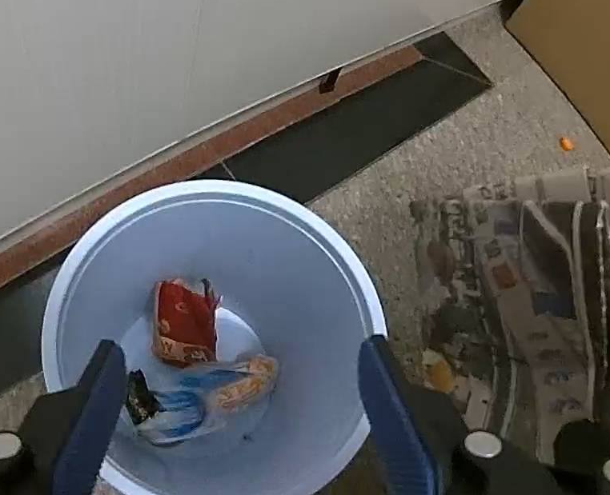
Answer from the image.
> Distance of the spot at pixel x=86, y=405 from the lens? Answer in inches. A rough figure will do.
3
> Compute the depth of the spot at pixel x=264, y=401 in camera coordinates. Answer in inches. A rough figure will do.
21
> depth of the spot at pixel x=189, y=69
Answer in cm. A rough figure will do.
46
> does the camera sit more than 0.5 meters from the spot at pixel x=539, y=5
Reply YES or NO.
YES
